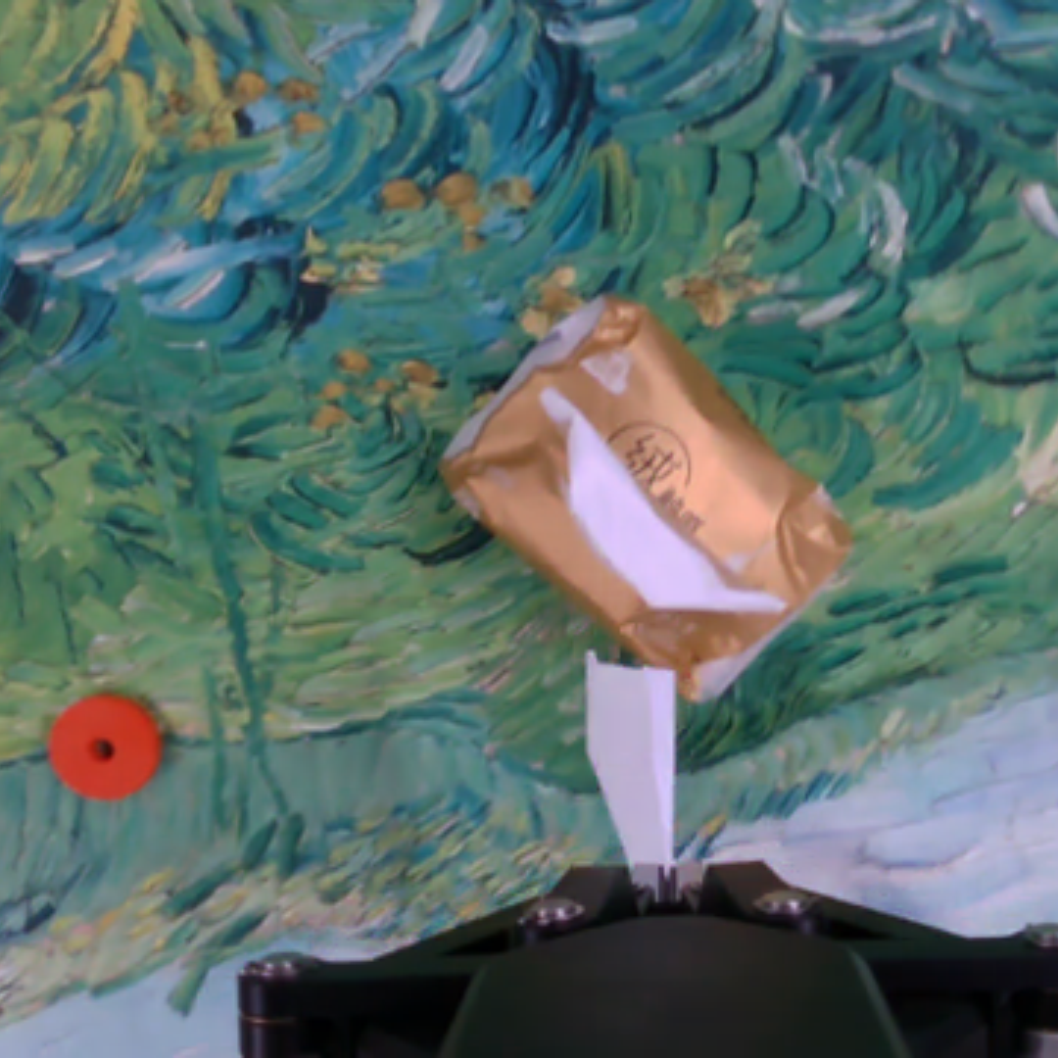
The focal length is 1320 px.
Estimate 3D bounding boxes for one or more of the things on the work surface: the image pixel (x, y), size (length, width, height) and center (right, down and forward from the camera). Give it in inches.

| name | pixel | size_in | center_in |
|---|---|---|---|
| gold foil package | [612, 459] | [5.2, 3.7, 3.3] | [1.8, -0.4, 18.8] |

